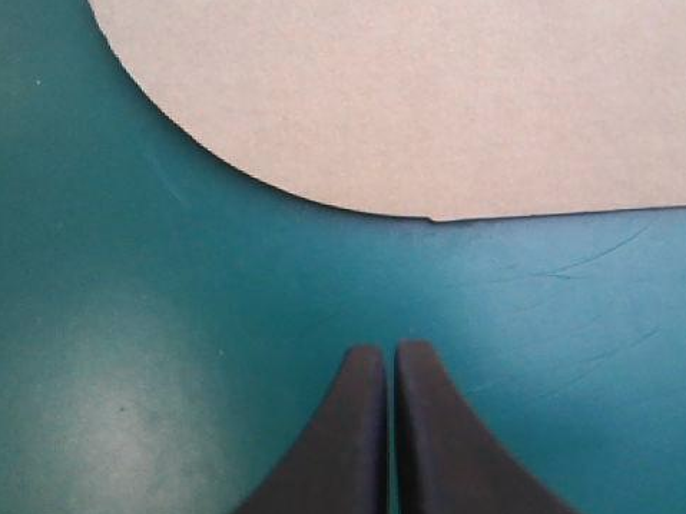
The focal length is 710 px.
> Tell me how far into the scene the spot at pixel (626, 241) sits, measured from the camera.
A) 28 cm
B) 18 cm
B
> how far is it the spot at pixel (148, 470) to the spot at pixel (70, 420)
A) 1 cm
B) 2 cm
B
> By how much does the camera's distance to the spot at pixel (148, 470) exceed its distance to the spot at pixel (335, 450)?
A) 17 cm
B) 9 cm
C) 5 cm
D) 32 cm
B
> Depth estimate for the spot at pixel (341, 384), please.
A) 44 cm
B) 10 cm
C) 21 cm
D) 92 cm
B
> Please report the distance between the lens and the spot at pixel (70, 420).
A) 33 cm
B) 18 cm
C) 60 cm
B
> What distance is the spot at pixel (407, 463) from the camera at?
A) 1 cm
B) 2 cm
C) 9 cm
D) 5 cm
C
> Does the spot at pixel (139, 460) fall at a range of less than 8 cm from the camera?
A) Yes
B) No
B
